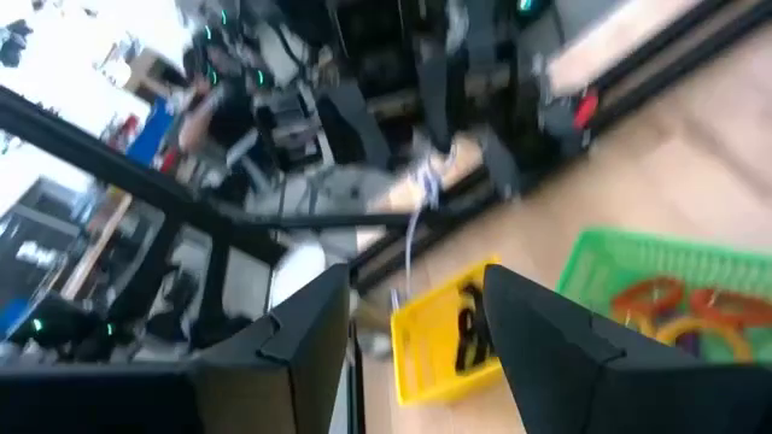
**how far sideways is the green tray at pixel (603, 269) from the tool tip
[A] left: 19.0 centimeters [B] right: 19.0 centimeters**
[B]

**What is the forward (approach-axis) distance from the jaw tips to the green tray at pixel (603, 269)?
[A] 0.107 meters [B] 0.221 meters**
[B]

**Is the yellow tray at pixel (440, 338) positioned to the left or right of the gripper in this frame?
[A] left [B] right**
[B]

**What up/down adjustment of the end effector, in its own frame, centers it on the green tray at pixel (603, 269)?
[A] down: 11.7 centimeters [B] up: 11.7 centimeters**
[A]

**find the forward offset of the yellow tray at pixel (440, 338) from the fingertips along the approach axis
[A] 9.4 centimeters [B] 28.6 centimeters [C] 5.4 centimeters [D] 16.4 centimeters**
[B]

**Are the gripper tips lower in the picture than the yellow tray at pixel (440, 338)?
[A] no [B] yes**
[A]

